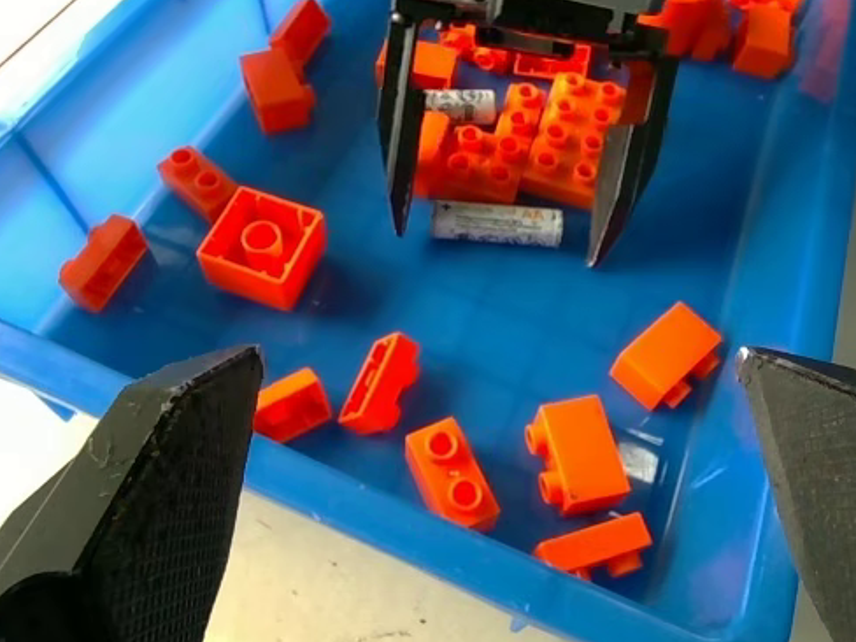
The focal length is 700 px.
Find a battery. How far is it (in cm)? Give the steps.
Position in the image: (458, 221)
Endpoints: (432, 219), (561, 228)
Size in the image = √((561 - 432)² + (228 - 219)²) = 129 px
Real size ≈ 4.5 cm
Depth = focal length × real size / size in the image = 700 × 4.5 / 129 = 24.4 cm
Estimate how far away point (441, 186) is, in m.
0.253
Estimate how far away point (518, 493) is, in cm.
20.3
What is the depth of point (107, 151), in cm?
22.3
